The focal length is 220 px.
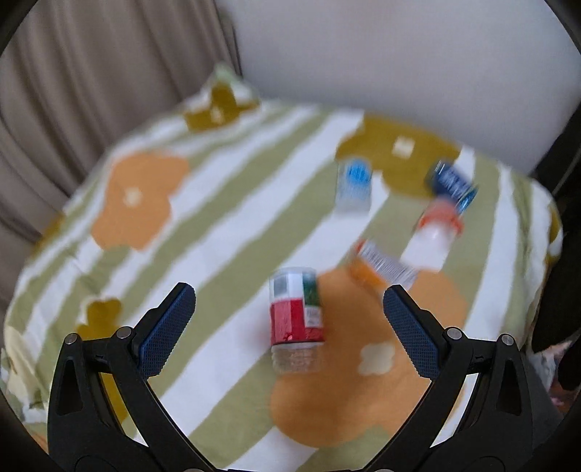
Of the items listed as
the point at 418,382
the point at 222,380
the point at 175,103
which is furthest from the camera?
the point at 175,103

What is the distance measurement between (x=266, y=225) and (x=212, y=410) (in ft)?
0.97

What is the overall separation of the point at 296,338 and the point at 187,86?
92.6cm

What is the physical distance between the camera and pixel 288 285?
0.766ft

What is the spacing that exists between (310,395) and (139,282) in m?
0.34

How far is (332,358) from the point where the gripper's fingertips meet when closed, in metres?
0.16

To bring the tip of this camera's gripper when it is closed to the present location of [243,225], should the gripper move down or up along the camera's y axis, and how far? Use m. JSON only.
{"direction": "up", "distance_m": 0.048}

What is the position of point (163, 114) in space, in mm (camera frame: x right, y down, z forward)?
(-484, -451, 667)

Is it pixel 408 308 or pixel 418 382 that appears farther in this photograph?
pixel 418 382

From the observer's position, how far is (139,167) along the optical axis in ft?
1.44

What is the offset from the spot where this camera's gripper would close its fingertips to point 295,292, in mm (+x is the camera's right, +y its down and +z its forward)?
(5, 27, 98)

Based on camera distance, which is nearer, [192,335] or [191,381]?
[191,381]

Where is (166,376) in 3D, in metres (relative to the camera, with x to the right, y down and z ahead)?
(-0.180, 0.206, 0.239)

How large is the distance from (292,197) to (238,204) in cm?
10.0

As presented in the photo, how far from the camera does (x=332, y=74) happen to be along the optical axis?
58.0 centimetres

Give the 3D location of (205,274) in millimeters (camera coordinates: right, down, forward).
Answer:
(-133, 64, 331)

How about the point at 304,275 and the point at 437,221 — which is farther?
the point at 437,221

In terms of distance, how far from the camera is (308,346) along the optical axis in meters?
0.21

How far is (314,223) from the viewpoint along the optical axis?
35.8 cm

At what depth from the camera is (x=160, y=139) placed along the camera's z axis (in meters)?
0.49

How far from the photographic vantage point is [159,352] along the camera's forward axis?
0.07m

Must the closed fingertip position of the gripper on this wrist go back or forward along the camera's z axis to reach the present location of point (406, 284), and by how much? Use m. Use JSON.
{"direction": "forward", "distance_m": 0.097}

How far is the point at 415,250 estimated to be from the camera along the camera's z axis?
29.4 cm

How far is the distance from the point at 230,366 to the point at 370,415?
7.21 inches

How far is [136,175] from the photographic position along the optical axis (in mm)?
433

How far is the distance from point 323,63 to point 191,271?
69.2cm

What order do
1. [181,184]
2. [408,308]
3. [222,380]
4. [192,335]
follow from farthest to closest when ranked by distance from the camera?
[181,184], [192,335], [222,380], [408,308]
